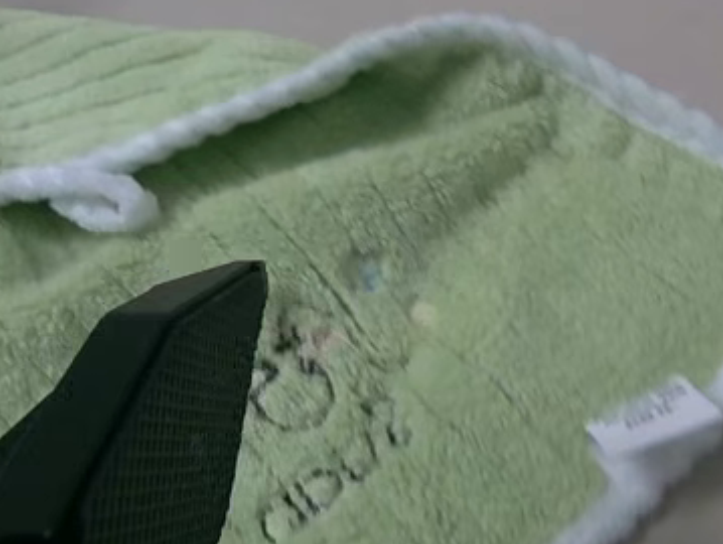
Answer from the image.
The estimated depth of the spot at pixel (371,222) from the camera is 19.2 centimetres.
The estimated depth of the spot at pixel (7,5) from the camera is 28.1 centimetres.
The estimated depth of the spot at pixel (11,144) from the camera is 23.2 centimetres.
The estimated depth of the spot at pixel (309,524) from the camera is 16.1 centimetres.
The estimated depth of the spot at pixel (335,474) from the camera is 16.6 centimetres.
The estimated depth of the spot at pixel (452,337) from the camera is 17.6 centimetres.
